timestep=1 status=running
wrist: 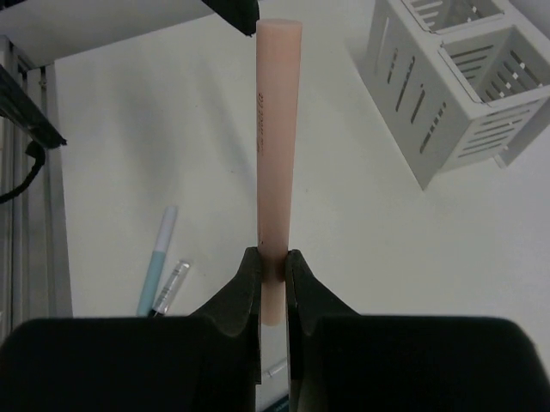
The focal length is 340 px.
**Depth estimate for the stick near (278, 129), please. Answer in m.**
0.104m

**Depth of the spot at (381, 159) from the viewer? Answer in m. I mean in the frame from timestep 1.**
0.411m

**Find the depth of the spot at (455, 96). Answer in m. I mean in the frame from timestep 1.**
0.285m

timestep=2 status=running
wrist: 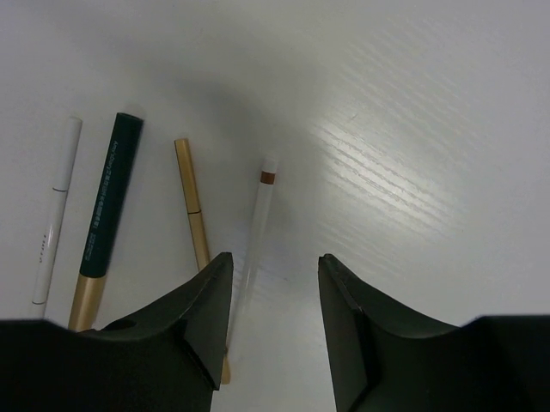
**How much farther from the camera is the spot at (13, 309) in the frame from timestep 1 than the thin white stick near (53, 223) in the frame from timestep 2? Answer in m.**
0.163m

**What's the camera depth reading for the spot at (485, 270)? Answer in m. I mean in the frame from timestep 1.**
0.347m

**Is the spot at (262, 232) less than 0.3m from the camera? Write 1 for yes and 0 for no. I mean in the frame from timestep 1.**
1

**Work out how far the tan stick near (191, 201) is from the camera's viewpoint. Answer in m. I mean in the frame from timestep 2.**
0.185m

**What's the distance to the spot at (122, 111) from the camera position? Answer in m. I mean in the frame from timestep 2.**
0.178m

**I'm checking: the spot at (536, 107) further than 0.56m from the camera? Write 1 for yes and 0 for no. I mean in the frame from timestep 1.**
0

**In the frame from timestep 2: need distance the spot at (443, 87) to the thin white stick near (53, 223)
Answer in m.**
0.226m

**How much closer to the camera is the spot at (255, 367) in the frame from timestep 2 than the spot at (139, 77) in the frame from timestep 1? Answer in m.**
0.282m

